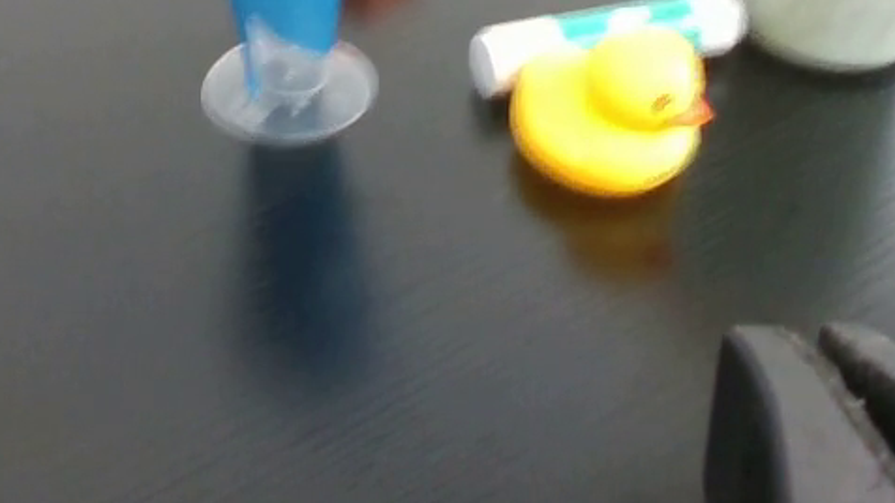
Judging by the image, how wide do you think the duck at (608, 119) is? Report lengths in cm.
Maybe 5.2 centimetres.

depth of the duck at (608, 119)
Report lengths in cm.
Depth: 29.5 centimetres.

